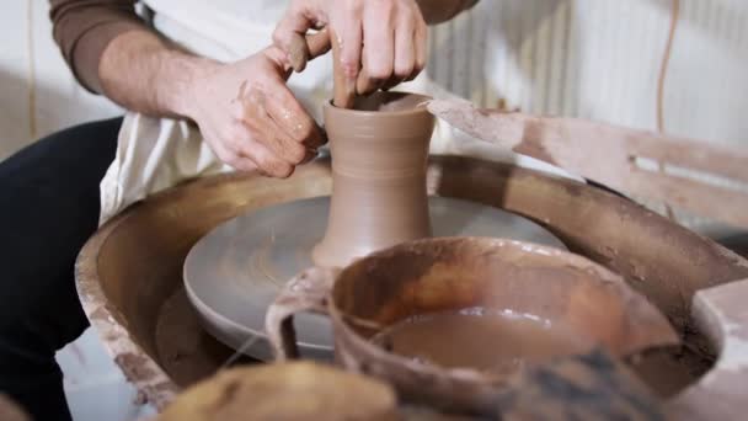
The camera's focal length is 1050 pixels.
> For the log: distance between the clay-splattered bucket @ (x=461, y=289) and the spinning wheel disc @ (x=287, y=251)?
[1] 49 cm
[2] 24 cm
[2] 24 cm
> For the log: distance between the spot at pixel (x=147, y=70) and the spot at pixel (x=400, y=310)?
[1] 112 cm
[2] 73 cm
[3] 48 cm
[4] 31 cm
[3] 48 cm
> For the log: distance between the spot at pixel (x=137, y=108) and the spot at pixel (x=395, y=53)?
[1] 49 cm
[2] 14 cm
[3] 22 cm
[4] 33 cm
[4] 33 cm
> Find the depth of the spinning wheel disc.
[1] 44 cm
[2] 85 cm
[2] 85 cm
> Pick the nearer of the spot at pixel (x=395, y=53) and the clay-splattered bucket.
[1] the spot at pixel (x=395, y=53)
[2] the clay-splattered bucket
[2] the clay-splattered bucket
> Pick the farther one: the spot at pixel (x=400, y=310) or the spot at pixel (x=137, y=108).
[1] the spot at pixel (x=400, y=310)
[2] the spot at pixel (x=137, y=108)
[2] the spot at pixel (x=137, y=108)
> For this image, determine the depth of the spot at pixel (x=147, y=70).
[1] 101 cm
[2] 59 cm
[1] 101 cm
